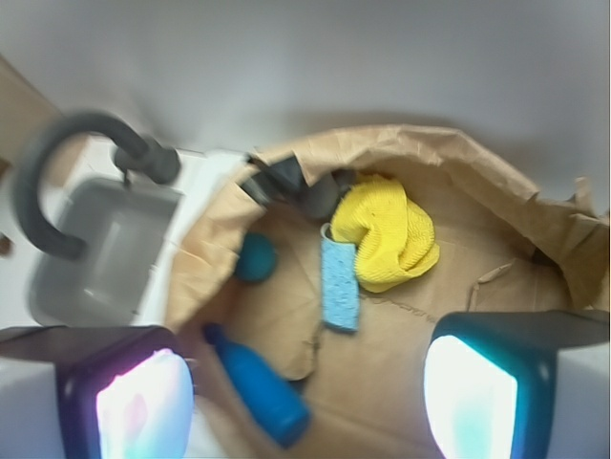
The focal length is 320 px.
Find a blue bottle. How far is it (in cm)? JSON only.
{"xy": [259, 387], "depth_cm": 21.0}
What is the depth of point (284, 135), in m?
0.272
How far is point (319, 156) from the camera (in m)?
0.193
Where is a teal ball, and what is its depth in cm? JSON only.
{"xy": [256, 256], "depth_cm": 25.5}
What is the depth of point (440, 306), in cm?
24.4
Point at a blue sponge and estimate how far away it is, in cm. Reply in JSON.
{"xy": [341, 283], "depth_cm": 23.7}
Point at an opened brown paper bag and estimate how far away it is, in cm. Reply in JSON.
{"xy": [496, 183], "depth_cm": 18.3}
